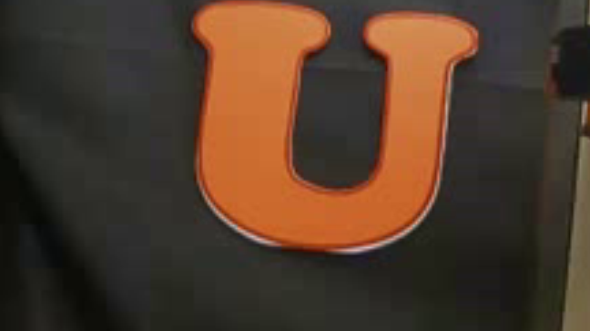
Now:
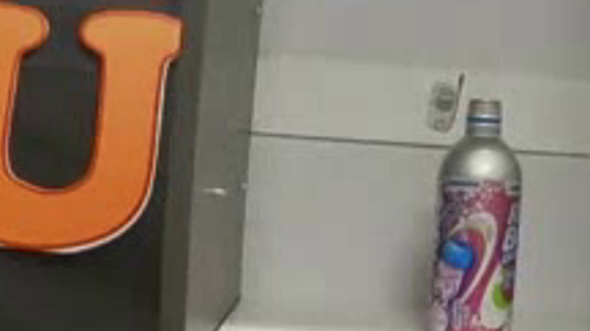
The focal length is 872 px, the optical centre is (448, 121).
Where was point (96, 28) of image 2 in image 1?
[381, 30]
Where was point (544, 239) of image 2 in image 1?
out of view
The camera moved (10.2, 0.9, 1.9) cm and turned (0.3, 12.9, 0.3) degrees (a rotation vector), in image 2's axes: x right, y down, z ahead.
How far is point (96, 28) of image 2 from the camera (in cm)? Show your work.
In image 1: (381, 30)
Lens distortion: too large to triangulate
Depth by eye: about 87.9 cm
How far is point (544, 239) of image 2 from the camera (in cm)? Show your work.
In image 1: out of view, so can't triangulate
Depth by eye: about 75.1 cm
